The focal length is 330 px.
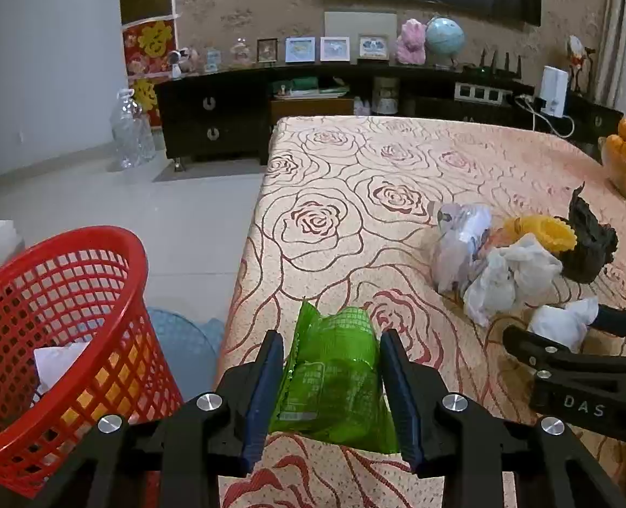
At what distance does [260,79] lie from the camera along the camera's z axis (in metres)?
1.23

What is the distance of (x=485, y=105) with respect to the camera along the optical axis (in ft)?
3.93

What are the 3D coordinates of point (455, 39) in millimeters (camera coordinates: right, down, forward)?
(617, -960, 1167)

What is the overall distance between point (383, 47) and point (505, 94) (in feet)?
1.92

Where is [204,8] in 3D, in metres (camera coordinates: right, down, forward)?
(-0.584, -1.284, 1.347)

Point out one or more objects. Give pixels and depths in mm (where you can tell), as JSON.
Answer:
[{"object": "red basket", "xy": [31, 348]}, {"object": "green wrapper", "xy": [334, 381], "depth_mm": 103}]

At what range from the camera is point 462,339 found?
0.20 metres

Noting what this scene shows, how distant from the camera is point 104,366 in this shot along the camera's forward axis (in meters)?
0.12

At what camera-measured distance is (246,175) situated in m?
1.39

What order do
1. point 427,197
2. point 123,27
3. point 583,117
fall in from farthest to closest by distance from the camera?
point 123,27 → point 583,117 → point 427,197

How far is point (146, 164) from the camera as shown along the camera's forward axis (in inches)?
63.16

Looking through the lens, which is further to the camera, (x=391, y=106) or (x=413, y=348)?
(x=391, y=106)

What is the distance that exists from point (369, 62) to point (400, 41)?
16.9 centimetres

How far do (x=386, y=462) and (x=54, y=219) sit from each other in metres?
1.70

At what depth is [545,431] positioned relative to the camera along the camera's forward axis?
57 mm

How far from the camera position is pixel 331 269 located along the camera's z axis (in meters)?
0.26

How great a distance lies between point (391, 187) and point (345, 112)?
1.11 metres

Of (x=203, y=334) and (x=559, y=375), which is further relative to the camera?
(x=203, y=334)
